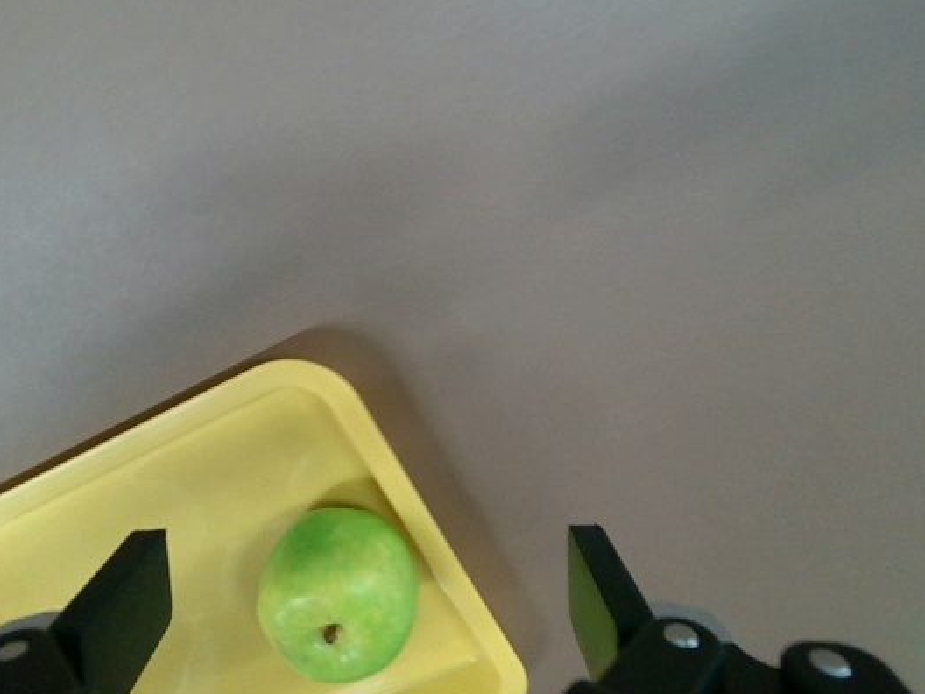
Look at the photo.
For the tray near 279,440 to be centred across the width of the image, it must move to the right.
From the green apple near 337,589, the spot where the tray near 279,440 is lies, in the camera's frame, 36 millimetres to the left, 60 millimetres up and 46 millimetres forward.
